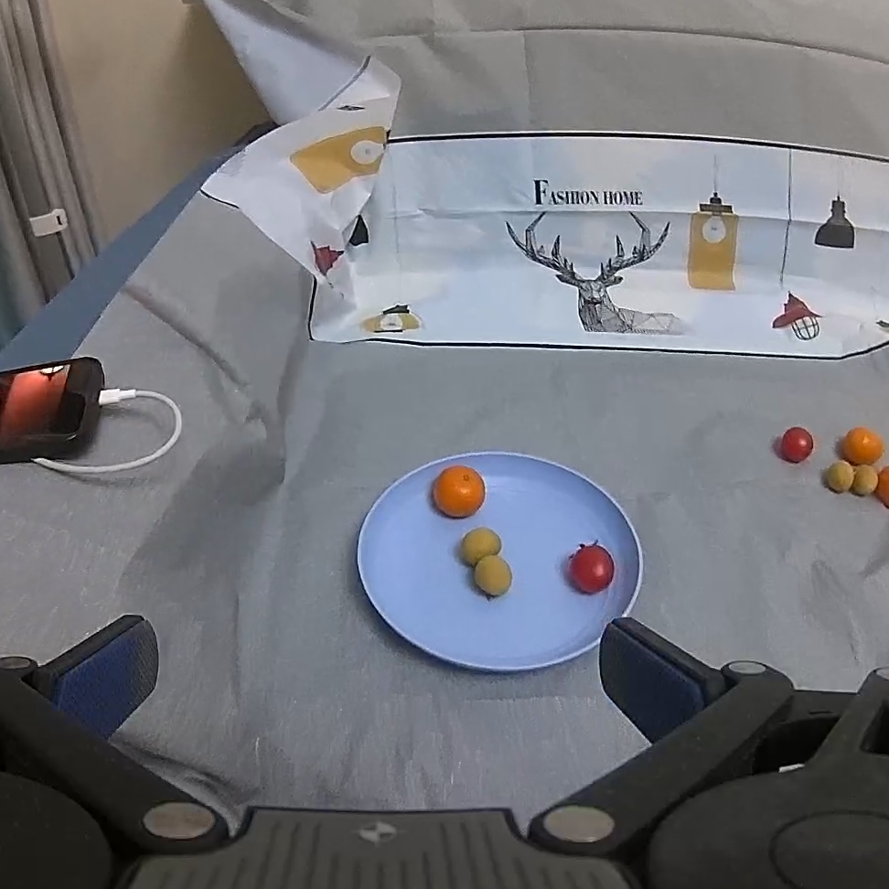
Reading the photo row by row from the top, which of the red tomato located at column 593, row 567 or the dark phone would you reach first? Answer: The dark phone.
With x increasing to the right across the image, is the x-coordinate of the dark phone greater than that of the red tomato located at column 593, row 567? Answer: No.
Where, left or right, would the dark phone be in a left-right mirrored copy of the picture? Answer: Right.
If this photo were cut into a left photo and a right photo, which one, left or right, would the red tomato located at column 593, row 567 mostly fit into? Answer: Right.
